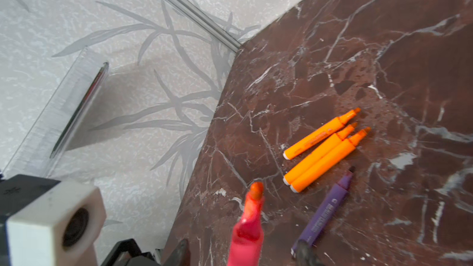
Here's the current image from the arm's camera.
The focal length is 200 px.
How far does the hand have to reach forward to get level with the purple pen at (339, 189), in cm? 11.6 cm
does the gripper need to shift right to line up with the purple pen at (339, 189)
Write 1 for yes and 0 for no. 1
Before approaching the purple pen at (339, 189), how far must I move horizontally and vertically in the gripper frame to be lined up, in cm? 11.7 cm right; 7.0 cm down
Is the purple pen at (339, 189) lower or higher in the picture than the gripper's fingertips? higher
